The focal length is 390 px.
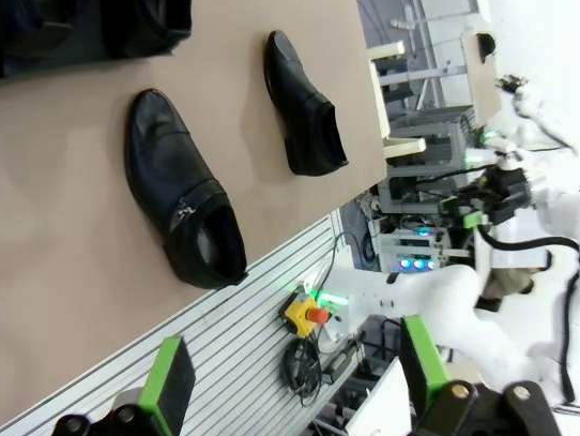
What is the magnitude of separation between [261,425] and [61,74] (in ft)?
2.830

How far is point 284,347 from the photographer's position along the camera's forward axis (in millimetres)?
929

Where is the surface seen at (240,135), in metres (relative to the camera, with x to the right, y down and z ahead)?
(-0.080, -0.133, 0.616)

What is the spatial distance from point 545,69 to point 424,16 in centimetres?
131.9

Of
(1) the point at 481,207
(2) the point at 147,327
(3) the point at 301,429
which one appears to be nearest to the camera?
(2) the point at 147,327

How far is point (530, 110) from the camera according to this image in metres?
2.003

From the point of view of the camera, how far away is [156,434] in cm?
8.8

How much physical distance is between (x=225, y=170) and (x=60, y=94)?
278 mm

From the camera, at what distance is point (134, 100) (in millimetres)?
463

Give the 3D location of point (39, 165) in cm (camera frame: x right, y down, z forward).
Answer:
(-28.1, -6.0, 37.1)

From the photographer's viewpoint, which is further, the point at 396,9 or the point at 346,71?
the point at 396,9

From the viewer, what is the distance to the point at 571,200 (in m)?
0.651

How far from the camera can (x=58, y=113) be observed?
38.5 cm

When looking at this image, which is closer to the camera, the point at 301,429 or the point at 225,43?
the point at 225,43

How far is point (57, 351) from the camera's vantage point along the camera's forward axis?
38.4cm

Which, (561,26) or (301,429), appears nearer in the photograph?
(301,429)

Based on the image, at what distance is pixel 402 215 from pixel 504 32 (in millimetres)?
2095

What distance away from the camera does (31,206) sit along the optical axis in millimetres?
365

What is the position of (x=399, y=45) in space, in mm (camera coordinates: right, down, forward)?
(396, -624, 1277)

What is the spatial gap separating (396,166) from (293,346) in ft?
6.422

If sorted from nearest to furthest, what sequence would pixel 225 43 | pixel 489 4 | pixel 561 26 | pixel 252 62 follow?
1. pixel 225 43
2. pixel 252 62
3. pixel 561 26
4. pixel 489 4

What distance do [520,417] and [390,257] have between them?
9.991 feet

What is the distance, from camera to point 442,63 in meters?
3.485
